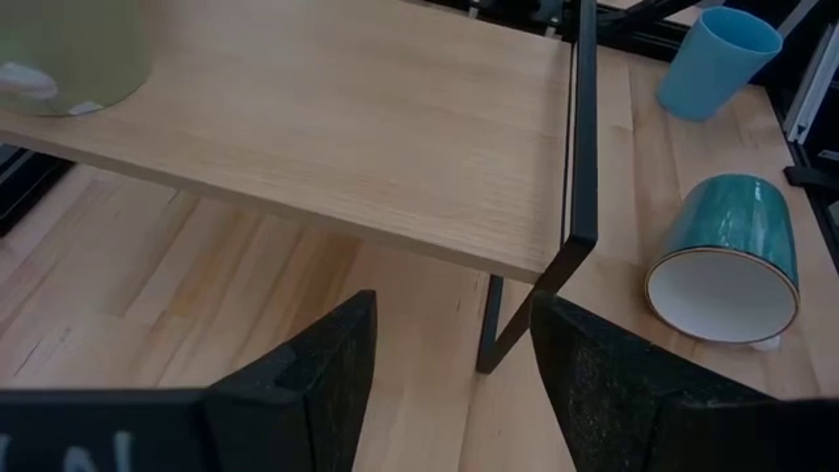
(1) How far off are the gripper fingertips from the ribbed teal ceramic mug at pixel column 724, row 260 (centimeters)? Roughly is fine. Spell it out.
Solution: twenty-eight centimetres
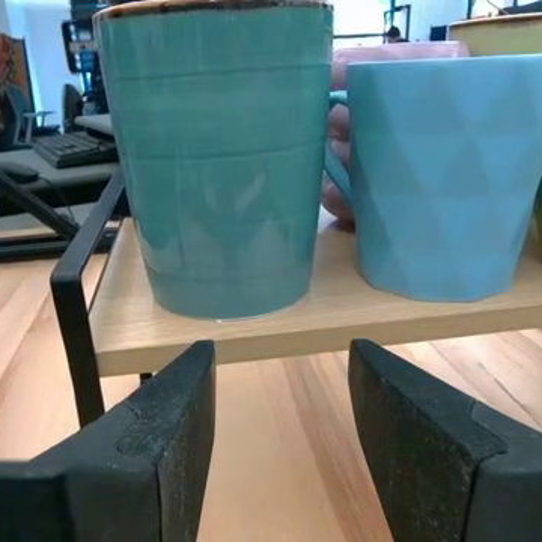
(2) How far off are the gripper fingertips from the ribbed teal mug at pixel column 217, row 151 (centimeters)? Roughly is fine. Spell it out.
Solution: ten centimetres
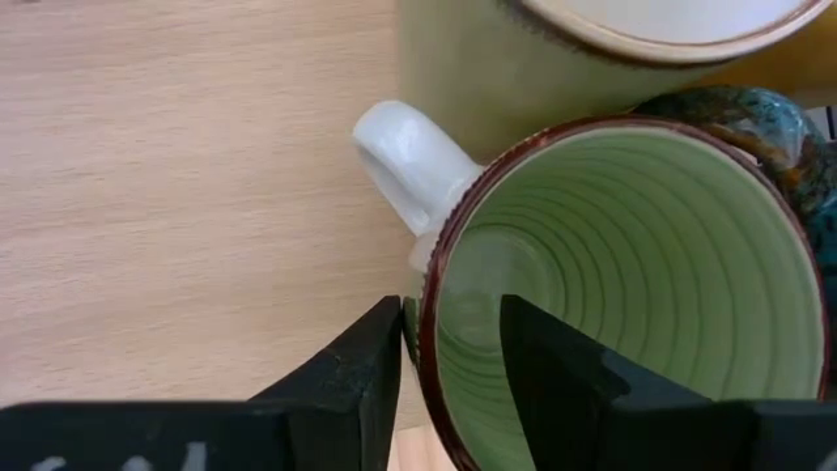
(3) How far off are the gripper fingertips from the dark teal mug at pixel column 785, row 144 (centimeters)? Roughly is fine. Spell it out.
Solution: eight centimetres
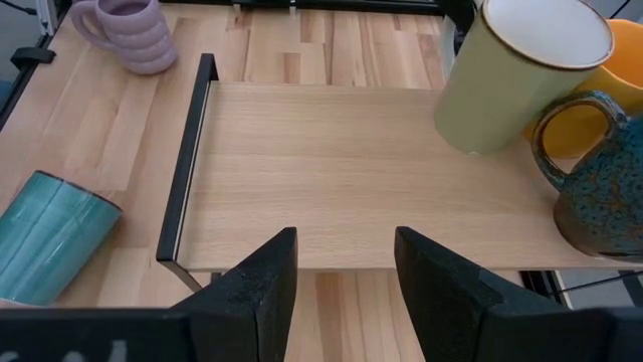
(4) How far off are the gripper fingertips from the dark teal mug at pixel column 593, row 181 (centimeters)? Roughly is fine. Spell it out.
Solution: twenty-three centimetres
